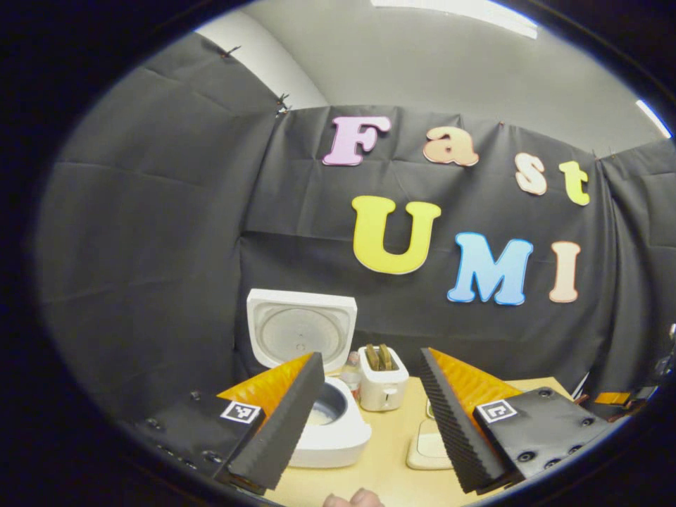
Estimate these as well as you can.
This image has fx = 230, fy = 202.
1. Depth difference? the spot at (x=204, y=203) vs. the spot at (x=296, y=374). Roughly is fine.
About 70 cm
2. Tell me how far into the scene the spot at (x=264, y=222) sits, measured from the camera. Roughly is fine.
About 103 cm
3. For this image, determine the depth of the spot at (x=281, y=157). Roughly is fine.
About 106 cm
4. How far off is the spot at (x=444, y=360) from whoever took this picture? Roughly is fine.
About 11 cm
5. what depth is the spot at (x=272, y=297) at
Roughly is fine.
About 48 cm
